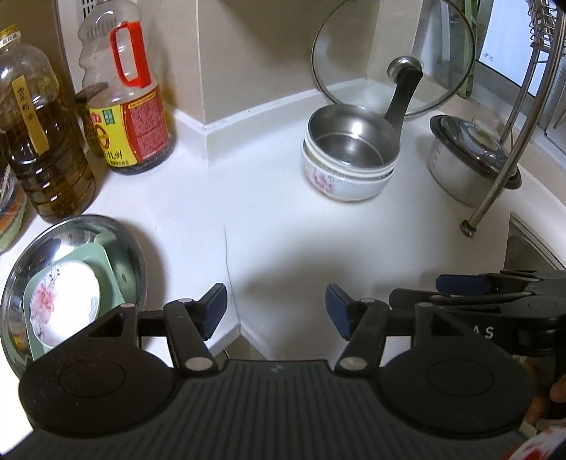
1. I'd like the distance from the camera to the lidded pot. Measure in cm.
29.6 cm.
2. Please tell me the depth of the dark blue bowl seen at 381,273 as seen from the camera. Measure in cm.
I can't find the dark blue bowl in this picture.
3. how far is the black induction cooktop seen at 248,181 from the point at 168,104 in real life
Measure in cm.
I can't tell, because I don't see any black induction cooktop.
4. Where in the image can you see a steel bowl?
350,142
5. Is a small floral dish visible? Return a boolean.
True
